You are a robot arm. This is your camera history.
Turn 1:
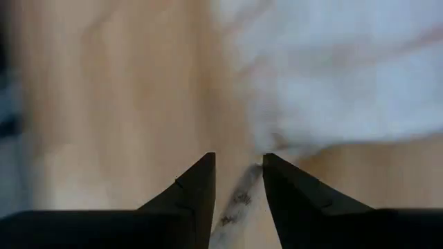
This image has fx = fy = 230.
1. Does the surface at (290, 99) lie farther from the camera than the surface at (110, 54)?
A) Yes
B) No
B
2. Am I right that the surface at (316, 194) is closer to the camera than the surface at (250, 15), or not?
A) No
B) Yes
B
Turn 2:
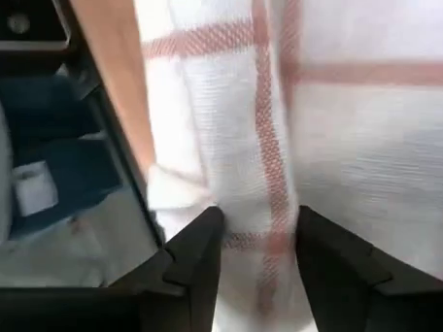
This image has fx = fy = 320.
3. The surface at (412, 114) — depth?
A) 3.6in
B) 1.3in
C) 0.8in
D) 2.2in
A
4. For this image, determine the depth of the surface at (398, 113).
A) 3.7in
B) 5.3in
A
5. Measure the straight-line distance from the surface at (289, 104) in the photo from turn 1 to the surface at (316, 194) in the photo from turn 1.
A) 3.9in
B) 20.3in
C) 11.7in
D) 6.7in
A
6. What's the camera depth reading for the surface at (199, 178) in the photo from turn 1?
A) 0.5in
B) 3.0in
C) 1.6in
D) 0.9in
B
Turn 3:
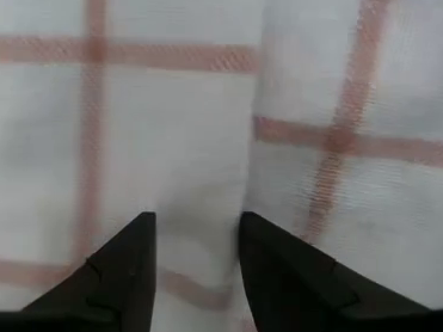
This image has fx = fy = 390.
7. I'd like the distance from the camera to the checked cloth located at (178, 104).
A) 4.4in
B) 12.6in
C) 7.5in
A
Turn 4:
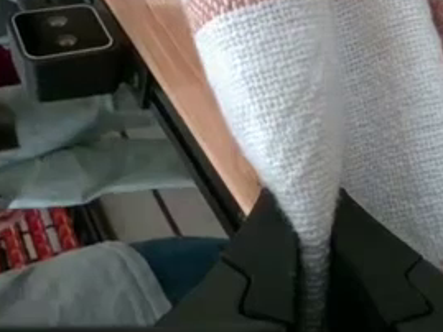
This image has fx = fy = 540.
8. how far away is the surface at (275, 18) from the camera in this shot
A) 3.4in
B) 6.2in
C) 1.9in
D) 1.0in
A
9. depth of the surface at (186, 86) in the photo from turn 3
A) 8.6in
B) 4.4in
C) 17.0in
B
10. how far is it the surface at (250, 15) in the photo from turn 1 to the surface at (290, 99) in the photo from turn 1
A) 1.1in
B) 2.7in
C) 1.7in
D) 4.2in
B
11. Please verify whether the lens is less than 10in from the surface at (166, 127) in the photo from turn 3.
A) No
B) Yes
B
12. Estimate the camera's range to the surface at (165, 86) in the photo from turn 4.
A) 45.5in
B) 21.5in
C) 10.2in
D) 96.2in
C
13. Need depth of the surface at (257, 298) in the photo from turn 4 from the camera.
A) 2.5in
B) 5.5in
A
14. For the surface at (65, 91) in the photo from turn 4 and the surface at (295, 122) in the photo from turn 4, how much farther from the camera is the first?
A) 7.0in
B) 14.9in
A
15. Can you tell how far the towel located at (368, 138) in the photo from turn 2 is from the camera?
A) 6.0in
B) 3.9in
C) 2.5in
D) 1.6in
B
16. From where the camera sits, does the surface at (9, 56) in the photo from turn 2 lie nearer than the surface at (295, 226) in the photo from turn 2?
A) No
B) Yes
A
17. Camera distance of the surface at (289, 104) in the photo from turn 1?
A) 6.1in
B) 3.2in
A
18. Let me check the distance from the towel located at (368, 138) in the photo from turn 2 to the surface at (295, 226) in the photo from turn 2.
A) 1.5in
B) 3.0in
A
